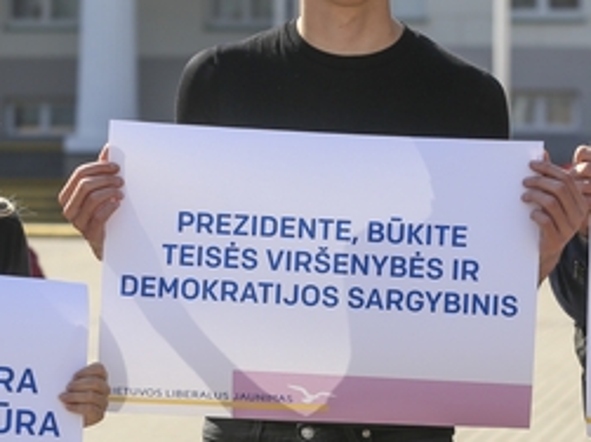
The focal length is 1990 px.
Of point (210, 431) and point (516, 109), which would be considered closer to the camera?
point (210, 431)

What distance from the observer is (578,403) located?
1378cm

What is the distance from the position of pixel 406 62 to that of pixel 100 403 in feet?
3.02

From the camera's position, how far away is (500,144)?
398 cm

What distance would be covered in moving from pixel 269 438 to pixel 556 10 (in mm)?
28266

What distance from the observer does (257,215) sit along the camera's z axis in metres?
4.08

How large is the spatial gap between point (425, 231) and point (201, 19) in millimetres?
31255

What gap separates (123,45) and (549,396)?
19.6 m

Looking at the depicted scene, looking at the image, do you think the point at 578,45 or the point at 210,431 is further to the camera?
the point at 578,45

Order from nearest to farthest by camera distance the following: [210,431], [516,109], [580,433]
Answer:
[210,431] < [580,433] < [516,109]

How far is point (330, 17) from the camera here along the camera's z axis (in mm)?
3974

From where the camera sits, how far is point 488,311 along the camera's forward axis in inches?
160

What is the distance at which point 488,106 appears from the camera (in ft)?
13.4

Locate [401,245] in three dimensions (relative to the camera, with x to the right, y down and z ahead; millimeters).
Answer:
(217, 50, 4078)

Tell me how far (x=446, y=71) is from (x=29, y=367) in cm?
103

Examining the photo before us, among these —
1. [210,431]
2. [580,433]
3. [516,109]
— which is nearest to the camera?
[210,431]

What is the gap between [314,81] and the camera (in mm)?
4073

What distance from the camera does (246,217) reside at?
4.08 m

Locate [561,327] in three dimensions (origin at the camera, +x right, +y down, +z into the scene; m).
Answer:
(2.53, 1.02, 18.97)

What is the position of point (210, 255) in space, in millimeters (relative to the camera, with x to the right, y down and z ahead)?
(-173, 70, 4079)

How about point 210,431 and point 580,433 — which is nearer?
point 210,431

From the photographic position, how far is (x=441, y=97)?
4056 millimetres

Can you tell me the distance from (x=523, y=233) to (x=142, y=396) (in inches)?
32.9
